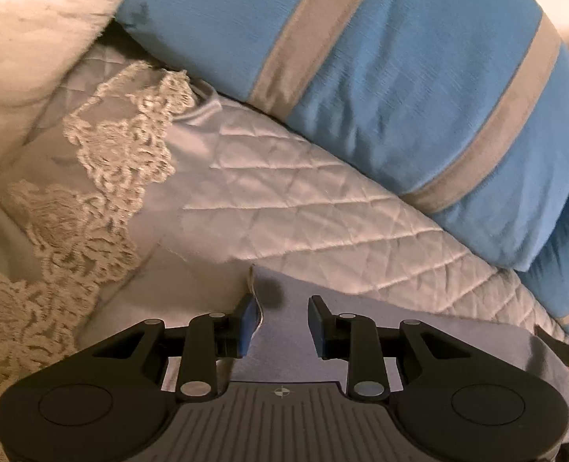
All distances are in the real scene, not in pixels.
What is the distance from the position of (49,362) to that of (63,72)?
212 mm

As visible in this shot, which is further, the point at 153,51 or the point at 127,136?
the point at 153,51

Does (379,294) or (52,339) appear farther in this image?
(379,294)

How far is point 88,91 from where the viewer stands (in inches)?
8.63

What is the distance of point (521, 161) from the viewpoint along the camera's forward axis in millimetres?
236

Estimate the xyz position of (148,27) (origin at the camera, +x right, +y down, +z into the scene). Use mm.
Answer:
(-126, -189, 203)

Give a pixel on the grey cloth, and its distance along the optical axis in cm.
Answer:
(381, 307), 22.4 cm

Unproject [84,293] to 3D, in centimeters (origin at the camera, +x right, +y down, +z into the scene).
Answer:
(-11.2, 3.5, 13.4)

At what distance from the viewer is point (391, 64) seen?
213 mm

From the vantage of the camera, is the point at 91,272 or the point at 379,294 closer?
the point at 91,272

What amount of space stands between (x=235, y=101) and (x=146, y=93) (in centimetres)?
9.8

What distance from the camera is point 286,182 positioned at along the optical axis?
0.847 feet

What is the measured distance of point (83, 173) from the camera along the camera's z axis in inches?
6.55

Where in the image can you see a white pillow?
(27, 47)

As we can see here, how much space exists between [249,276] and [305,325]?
0.163 feet

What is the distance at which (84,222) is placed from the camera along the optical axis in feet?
0.495

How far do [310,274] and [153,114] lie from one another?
0.178 m

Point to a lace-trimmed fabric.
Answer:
[118,146]

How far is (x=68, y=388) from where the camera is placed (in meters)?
0.049

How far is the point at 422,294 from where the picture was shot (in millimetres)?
251
